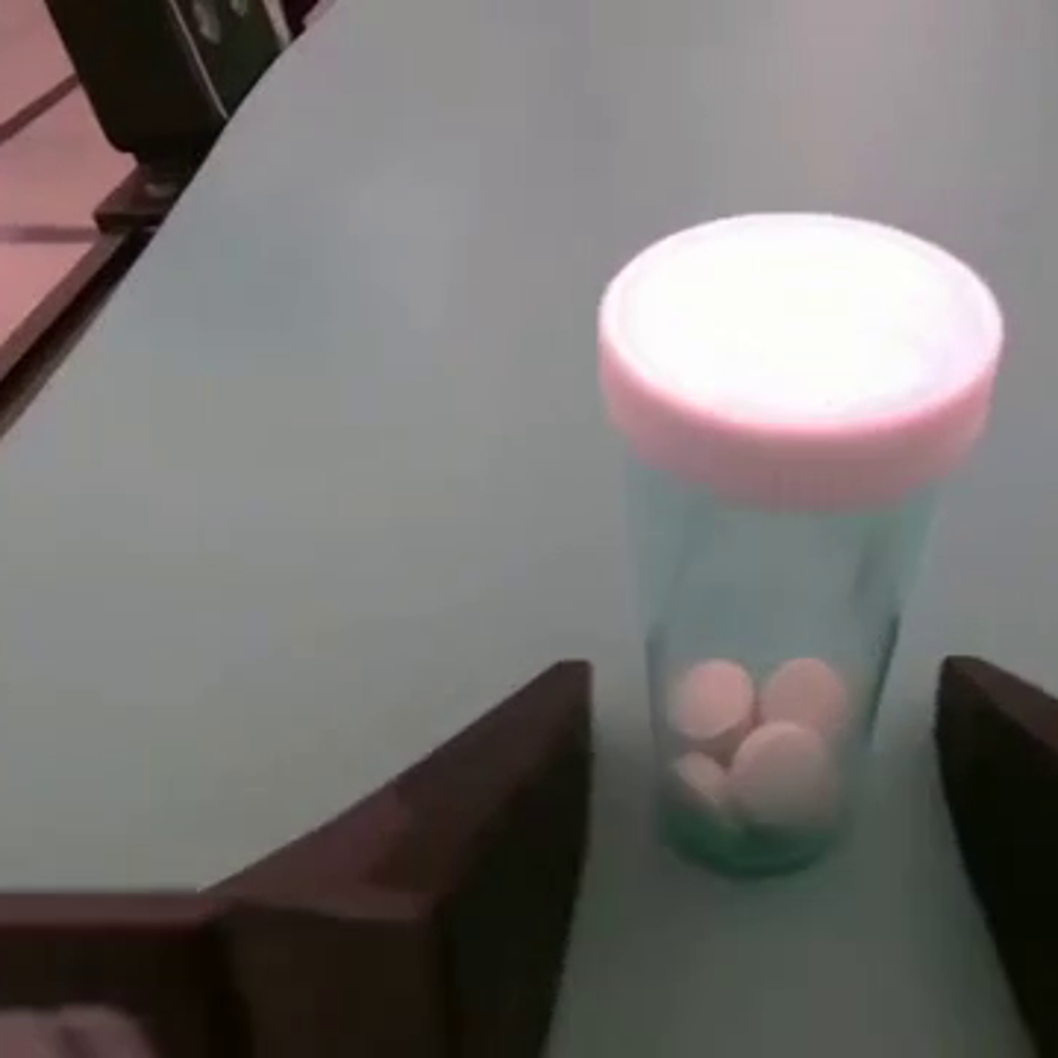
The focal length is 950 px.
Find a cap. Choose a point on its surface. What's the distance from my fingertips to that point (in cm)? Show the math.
Where the fingertips would meet: pixel (763, 694), depth: about 10.9 cm
Cap: pixel (800, 324), depth: about 7.1 cm
Ahead = object depth - fingertip depth = 7.1 - 10.9 = -3.8 cm
Right of the fingertips: about -0.1 cm
Down from the fingertips: about -3.4 cm
Straight-line distance = sqrt(ahead^2 + right^2 + down^2) = sqrt((-3.8)^2 + (-0.1)^2 + (-3.4)^2) = 5.1 cm
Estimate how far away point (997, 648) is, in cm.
11.2
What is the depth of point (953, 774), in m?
0.10
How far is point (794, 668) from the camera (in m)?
0.08
